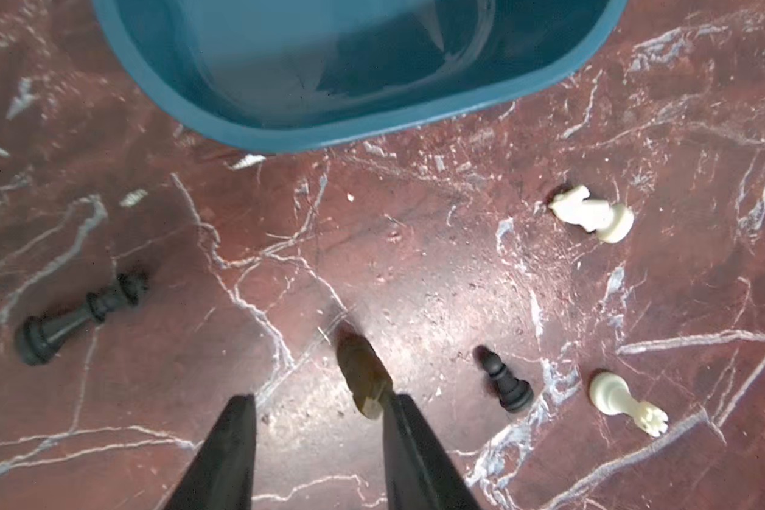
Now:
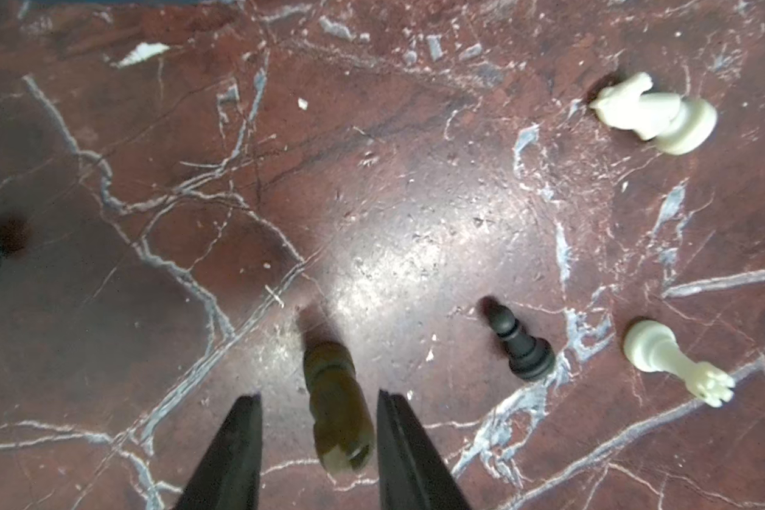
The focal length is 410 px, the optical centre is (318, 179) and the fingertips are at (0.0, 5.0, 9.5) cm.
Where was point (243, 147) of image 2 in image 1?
[309, 225]
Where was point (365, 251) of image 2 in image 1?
[390, 304]
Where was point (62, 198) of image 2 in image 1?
[185, 255]
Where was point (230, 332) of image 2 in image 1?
[290, 362]
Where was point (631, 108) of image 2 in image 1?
[576, 209]
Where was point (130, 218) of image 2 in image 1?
[228, 271]
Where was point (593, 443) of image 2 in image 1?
[572, 478]
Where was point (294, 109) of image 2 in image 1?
[345, 201]
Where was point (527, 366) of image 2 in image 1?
[512, 399]
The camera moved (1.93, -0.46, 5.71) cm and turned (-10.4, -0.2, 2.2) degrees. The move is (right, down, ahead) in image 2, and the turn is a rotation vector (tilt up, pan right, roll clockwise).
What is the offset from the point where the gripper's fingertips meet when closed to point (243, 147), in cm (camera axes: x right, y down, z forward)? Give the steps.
Match in image 1: (309, 225)
Lens distortion: small
Corrected for the turn = (309, 225) rotated by (10.4, 0.2, -2.2) degrees = (311, 151)
Disparity in x = 311 - 243 = 68 px
Pixels from centre = 311 - 318 = -7 px
Depth = (focal length * move right - pixels from centre * move ahead) / disparity = (410 * 1.93 - (-7) * 5.71) / 68 = (791.3 - (-39.97)) / 68 = 831.27 / 68 = 12.2 cm
Right of the camera = (x - centre x) * depth / focal length = (243 - 318) * 12.2 / 410 = -2.2 cm
Down from the camera = (y - centre y) * depth / focal length = (147 - 179) * 12.2 / 410 = -1.0 cm
Offset = (right, down, depth) - fingertips = (-2.2, -1.0, 12.2) - (0.0, 5.0, 9.5) = (-2.2, -6.0, 2.7) cm
Between the fingers? no
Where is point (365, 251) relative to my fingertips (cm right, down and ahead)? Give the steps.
Match in image 1: (390, 304)
Lens distortion: small, but non-square pixels can throw off triangulation
Estimated depth ≈ 13.6 cm
Right of the camera ≈ 1.6 cm
Down from the camera ≈ 2.2 cm
Offset = (right, down, depth) - fingertips = (1.6, 2.2, 13.6) - (0.0, 5.0, 9.5) = (1.6, -2.8, 4.1) cm
Between the fingers? no
